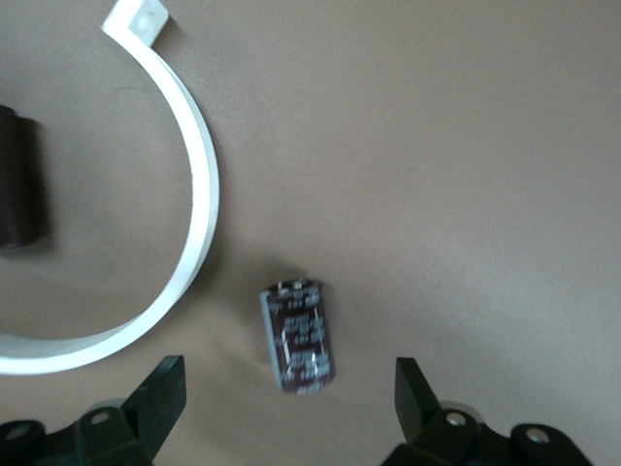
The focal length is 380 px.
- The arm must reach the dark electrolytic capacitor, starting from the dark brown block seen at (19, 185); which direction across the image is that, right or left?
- Right
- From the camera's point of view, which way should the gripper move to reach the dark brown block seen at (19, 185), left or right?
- Left
